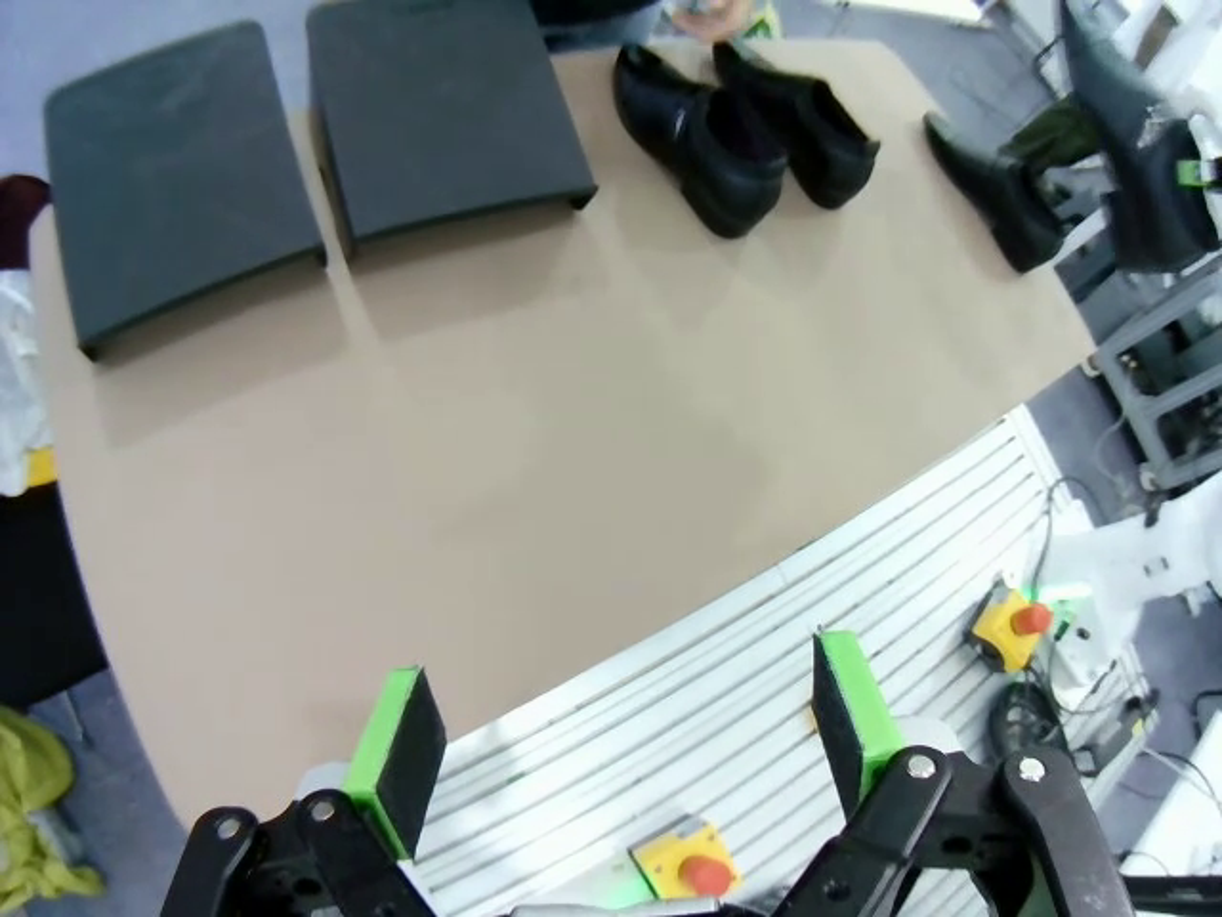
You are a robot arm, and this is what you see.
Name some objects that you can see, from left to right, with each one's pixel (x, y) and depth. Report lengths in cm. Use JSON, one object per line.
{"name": "black chair", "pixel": [50, 642], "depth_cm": 74.3}
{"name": "black shoe", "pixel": [726, 163], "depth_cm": 60.3}
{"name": "black shoe", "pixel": [833, 159], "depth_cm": 66.8}
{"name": "black shoe", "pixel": [1028, 232], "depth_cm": 77.2}
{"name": "black shoe", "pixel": [1156, 222], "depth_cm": 39.7}

